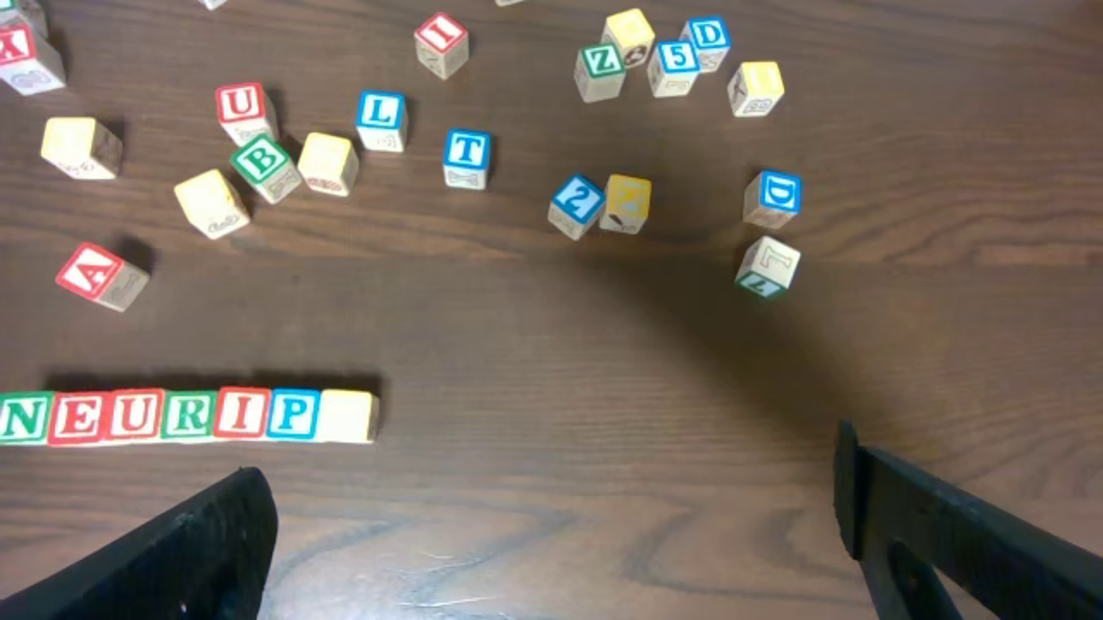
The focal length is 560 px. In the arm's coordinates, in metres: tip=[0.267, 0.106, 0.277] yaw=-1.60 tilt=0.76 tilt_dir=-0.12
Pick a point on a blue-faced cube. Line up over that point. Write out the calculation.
Blue-faced cube: at (579, 198)
Where the gripper would land: (509, 499)
Offset right in the image ~ 0.042 m
Offset up in the image ~ 0.201 m
Image right, in the arm's axes = (cos(yaw), sin(yaw)) = (cos(-1.60), sin(-1.60)) = (-0.029, -1.000)
Image up, in the arm's axes = (-sin(yaw), cos(yaw)) = (1.000, -0.029)
Move = offset right * image right + offset up * image up = 0.042 * (-0.029, -1.000) + 0.201 * (1.000, -0.029) = (0.200, -0.048) m
Target = tip + move = (0.267, 0.106) + (0.200, -0.048) = (0.467, 0.058) m
Distance to move = sqrt(0.200**2 + (-0.048)**2) = 0.206 m
Lined up before moving (within 0.02 m)? 0.206 >= 0.02, so no
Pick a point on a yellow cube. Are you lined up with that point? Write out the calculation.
Yellow cube: at (328, 161)
Where the gripper would land: (509, 499)
Offset right in the image ~ -0.132 m
Offset up in the image ~ 0.219 m
Image right, in the arm's axes = (cos(yaw), sin(yaw)) = (cos(-1.60), sin(-1.60)) = (-0.029, -1.000)
Image up, in the arm's axes = (-sin(yaw), cos(yaw)) = (1.000, -0.029)
Move = offset right * image right + offset up * image up = -0.132 * (-0.029, -1.000) + 0.219 * (1.000, -0.029) = (0.223, 0.126) m
Target = tip + move = (0.267, 0.106) + (0.223, 0.126) = (0.490, 0.232) m
Distance to move = sqrt(0.223**2 + 0.126**2) = 0.256 m
Lined up (within 0.02 m)? 0.256 >= 0.02, so no
